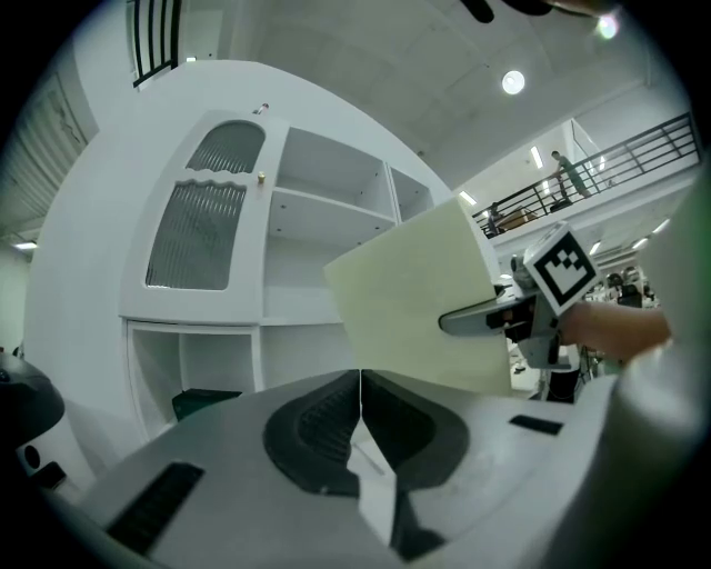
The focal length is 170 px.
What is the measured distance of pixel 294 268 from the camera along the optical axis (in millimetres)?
584

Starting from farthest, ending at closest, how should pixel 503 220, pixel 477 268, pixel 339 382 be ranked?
pixel 503 220
pixel 477 268
pixel 339 382

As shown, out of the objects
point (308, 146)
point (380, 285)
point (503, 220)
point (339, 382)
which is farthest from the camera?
point (503, 220)

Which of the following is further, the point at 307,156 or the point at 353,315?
the point at 307,156

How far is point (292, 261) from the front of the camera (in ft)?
1.920

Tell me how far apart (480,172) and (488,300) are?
5.886 meters

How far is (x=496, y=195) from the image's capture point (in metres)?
4.215

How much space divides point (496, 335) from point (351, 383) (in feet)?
0.607

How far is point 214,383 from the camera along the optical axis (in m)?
0.370

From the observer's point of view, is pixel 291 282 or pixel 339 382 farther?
pixel 291 282

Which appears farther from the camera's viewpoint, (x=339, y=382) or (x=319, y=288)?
(x=319, y=288)

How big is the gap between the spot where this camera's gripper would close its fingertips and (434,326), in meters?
0.140

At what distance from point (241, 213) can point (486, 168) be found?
6.043 meters

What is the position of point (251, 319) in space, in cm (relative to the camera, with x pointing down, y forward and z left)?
(6.5, 27.3, 19.1)

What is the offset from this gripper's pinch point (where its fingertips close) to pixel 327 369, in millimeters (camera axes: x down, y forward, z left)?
(256, 453, 115)

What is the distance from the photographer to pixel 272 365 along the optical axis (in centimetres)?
48.3

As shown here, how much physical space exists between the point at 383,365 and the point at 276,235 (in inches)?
21.64

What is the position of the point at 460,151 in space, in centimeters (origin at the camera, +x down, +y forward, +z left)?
(-375.6, 356.1, -293.6)

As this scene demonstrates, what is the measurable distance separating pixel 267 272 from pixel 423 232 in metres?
0.514

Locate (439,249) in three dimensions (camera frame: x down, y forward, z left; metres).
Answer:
(-0.044, 0.199, -0.106)

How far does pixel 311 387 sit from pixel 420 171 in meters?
1.718

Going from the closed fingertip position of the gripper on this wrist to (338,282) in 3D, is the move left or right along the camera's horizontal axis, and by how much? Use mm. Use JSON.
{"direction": "left", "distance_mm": 39}

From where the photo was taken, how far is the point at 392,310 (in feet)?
0.782

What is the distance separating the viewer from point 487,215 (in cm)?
384.2

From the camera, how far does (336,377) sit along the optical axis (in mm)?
93

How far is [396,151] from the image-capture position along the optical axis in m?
1.177

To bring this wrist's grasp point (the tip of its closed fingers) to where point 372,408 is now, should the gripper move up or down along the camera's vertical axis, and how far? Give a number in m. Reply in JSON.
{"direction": "down", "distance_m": 0.026}
